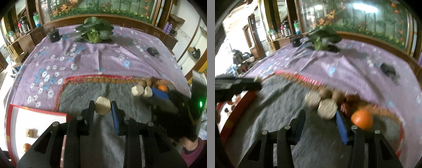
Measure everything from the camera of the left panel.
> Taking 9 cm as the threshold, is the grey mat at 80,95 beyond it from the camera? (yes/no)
yes
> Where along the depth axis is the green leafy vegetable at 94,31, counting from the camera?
Maybe 26.2 cm.
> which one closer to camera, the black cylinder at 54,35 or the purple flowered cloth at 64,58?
The closer one is the purple flowered cloth.
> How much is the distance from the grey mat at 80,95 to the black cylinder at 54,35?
Approximately 36.1 cm.
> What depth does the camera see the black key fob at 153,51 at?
I'd say 29.1 cm.
